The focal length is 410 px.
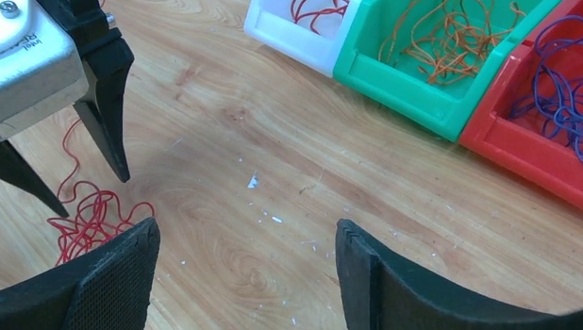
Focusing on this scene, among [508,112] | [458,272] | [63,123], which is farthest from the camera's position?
[63,123]

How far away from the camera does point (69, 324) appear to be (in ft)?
0.25

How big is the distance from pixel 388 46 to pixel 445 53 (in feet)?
0.19

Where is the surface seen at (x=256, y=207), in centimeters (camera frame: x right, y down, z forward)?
(-2.9, 3.5, 32.5)

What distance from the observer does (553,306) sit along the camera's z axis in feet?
0.84

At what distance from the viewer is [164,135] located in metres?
0.39

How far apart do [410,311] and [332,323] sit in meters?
0.20

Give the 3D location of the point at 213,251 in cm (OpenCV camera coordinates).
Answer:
(-6.0, 6.6, 30.6)

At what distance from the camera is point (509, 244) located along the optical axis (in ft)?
0.93

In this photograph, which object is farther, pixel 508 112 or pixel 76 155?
pixel 76 155

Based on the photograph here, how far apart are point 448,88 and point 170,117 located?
0.26m

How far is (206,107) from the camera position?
1.323 ft

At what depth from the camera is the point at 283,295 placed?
0.918ft

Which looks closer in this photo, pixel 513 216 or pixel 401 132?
pixel 513 216

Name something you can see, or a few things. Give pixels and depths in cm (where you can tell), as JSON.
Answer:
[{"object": "white bin", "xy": [283, 24], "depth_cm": 39.5}, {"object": "red cables", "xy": [94, 222]}, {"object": "red bin", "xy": [547, 165], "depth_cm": 27.5}, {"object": "green bin", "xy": [396, 75], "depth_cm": 33.1}]

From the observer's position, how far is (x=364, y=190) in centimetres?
32.4

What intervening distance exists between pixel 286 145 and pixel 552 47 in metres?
0.21

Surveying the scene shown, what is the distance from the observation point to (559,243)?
0.923 feet
